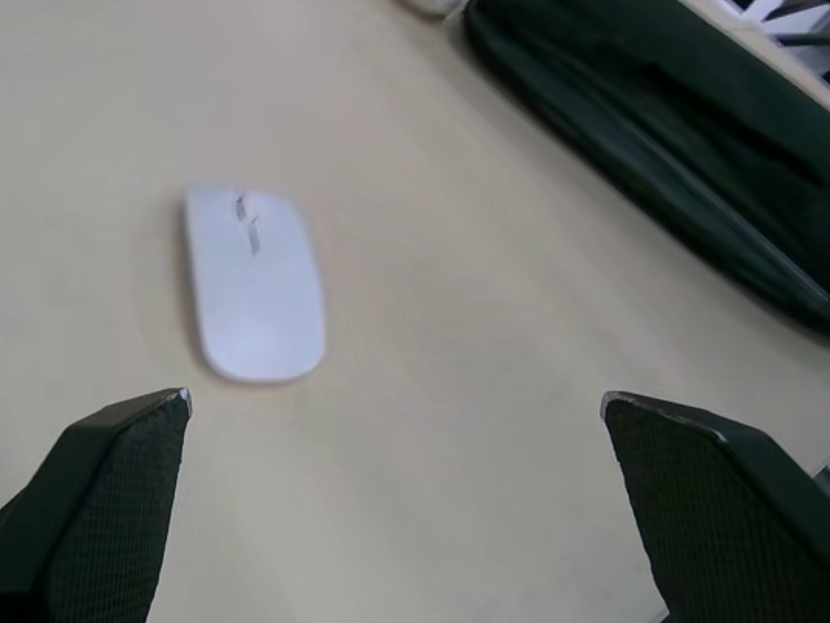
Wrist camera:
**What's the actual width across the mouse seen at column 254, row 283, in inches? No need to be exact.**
Something like 2 in.

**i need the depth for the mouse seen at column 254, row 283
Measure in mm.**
I'd say 272 mm.

